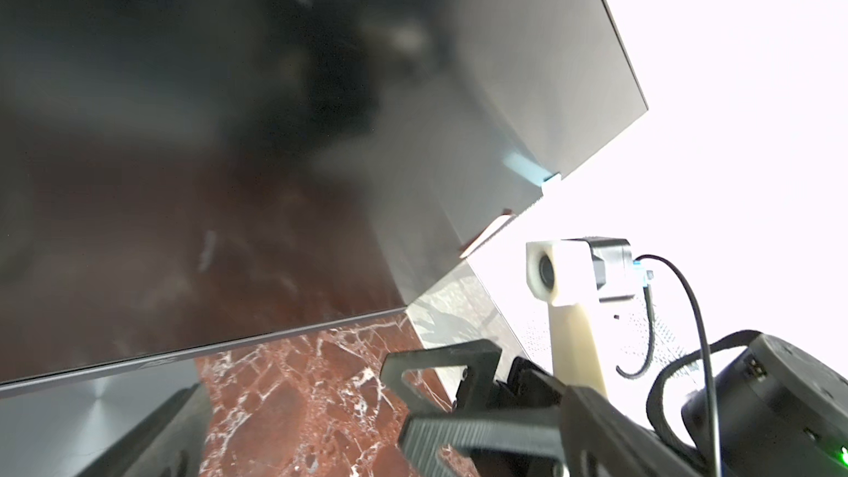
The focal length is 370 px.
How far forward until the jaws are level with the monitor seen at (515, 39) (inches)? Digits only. 5.4
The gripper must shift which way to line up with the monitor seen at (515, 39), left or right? right
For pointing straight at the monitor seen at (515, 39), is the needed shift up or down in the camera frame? up
